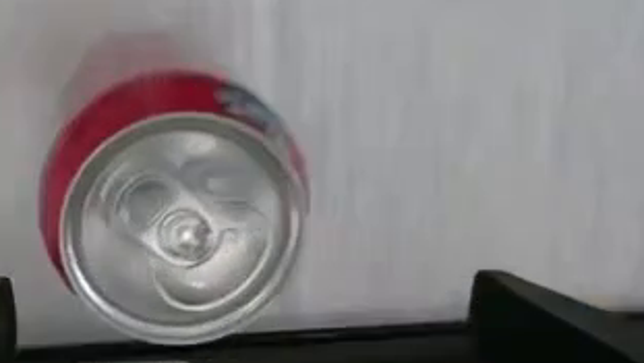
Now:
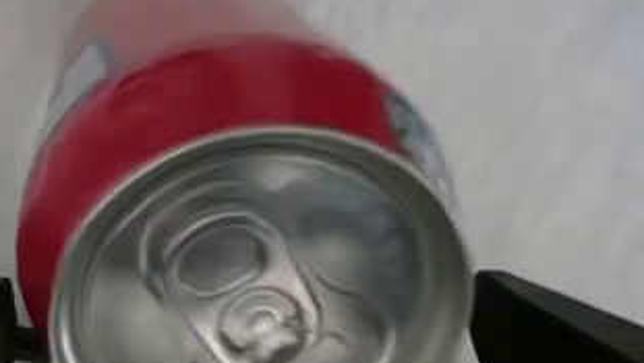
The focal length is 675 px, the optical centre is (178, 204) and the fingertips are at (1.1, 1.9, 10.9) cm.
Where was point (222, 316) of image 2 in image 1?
[159, 234]
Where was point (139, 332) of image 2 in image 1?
[120, 260]
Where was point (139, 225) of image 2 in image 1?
[97, 195]
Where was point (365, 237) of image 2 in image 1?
[232, 169]
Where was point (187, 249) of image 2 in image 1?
[127, 202]
